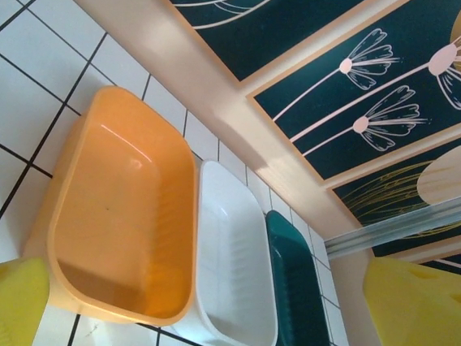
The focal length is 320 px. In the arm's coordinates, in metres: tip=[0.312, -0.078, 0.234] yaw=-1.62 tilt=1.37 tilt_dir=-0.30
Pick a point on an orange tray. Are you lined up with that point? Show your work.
Orange tray: at (120, 202)
Going straight down, the gripper lands: below the image
Gap right in the image ≈ 0.107 m
Gap up in the image ≈ 0.186 m
Image right, in the arm's axes = (cos(yaw), sin(yaw)) = (cos(-1.62), sin(-1.62)) = (-0.049, -0.999)
Image up, in the arm's axes = (-sin(yaw), cos(yaw)) = (0.999, -0.049)
Move = gap right * image right + gap up * image up = 0.107 * (-0.049, -0.999) + 0.186 * (0.999, -0.049) = (0.181, -0.116) m
New position = tip + move = (0.312, -0.078) + (0.181, -0.116) = (0.493, -0.194) m
Distance to move = sqrt(0.181^2 + (-0.116)^2) = 0.215 m
Lined up (within 0.02 m)? 0.215 >= 0.02, so no
